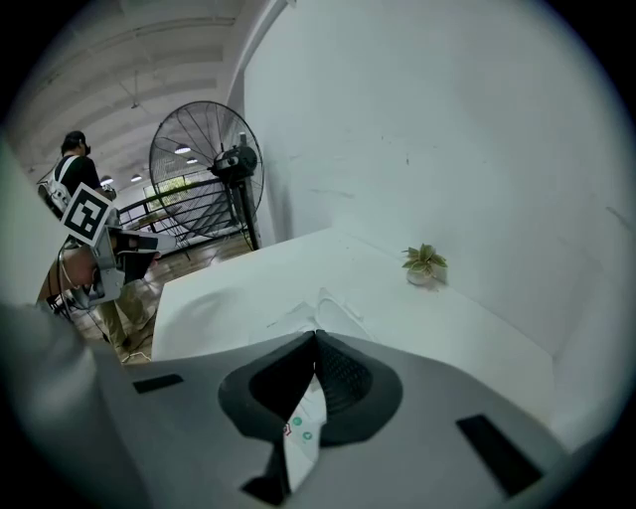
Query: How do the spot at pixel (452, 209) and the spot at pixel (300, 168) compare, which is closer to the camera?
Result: The spot at pixel (452, 209).
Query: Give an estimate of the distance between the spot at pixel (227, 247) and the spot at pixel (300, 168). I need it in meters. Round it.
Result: 2.06 m.
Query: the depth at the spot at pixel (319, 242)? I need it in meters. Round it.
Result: 0.48 m.
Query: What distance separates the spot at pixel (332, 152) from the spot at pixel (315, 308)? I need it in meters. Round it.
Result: 0.48 m.
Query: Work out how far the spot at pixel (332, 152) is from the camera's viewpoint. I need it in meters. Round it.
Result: 0.44 m.
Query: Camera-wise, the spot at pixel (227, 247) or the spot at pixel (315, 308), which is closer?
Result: The spot at pixel (315, 308).
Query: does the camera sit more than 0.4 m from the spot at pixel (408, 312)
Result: No.
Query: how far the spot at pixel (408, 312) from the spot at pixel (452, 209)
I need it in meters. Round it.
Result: 0.23 m.
